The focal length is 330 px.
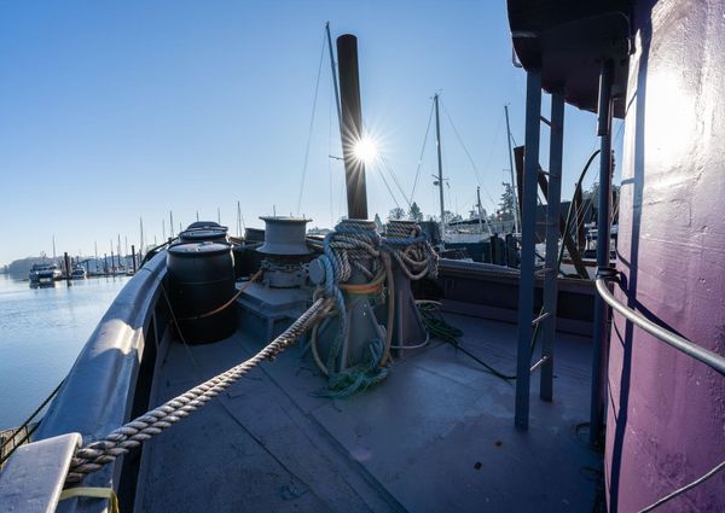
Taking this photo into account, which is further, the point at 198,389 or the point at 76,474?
the point at 198,389

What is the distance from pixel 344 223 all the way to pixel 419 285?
2.34 m

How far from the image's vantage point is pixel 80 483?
32.1 inches

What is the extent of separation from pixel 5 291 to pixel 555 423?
186 feet

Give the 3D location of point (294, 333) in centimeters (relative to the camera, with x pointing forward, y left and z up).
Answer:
(202, 42, -47)

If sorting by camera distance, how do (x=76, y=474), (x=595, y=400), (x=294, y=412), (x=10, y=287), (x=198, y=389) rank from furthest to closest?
(x=10, y=287) → (x=294, y=412) → (x=595, y=400) → (x=198, y=389) → (x=76, y=474)

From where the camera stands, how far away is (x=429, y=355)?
337cm

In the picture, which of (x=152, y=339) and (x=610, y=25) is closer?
(x=610, y=25)

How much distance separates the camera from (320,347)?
3100 millimetres

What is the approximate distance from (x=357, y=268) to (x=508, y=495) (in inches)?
72.3

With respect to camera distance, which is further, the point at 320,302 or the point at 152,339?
the point at 152,339

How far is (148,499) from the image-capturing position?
1.73 m

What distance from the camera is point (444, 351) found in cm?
349

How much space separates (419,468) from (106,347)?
1.74m

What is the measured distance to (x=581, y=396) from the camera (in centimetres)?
261

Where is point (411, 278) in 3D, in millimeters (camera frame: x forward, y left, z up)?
(3244, -477, -212)

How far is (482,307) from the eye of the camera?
4.71 metres

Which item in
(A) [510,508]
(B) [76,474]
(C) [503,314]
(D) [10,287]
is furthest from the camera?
(D) [10,287]

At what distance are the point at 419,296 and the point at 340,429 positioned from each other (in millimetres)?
3008

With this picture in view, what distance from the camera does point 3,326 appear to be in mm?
18422

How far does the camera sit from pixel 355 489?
1.80m

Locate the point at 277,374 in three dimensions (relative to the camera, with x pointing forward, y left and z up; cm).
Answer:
(298, 76, -106)

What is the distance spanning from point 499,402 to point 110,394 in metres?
2.44
